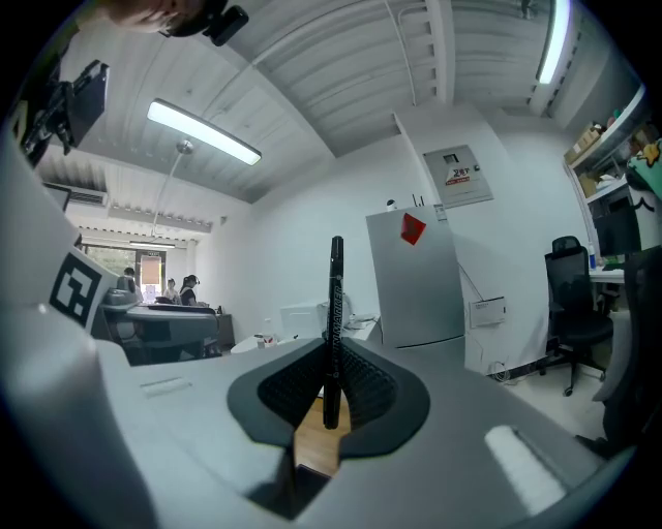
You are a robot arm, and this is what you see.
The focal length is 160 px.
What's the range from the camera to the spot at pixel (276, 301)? Roughly 2.034 m from the viewpoint.
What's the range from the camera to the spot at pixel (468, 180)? Roughly 0.957 m from the viewpoint.
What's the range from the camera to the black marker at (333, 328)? Roughly 0.103 m from the viewpoint.
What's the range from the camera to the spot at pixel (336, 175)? Roughly 1.734 m from the viewpoint.
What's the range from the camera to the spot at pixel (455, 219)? Roughly 1.017 m from the viewpoint.
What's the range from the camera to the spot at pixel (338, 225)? Roughly 1.673 m from the viewpoint.
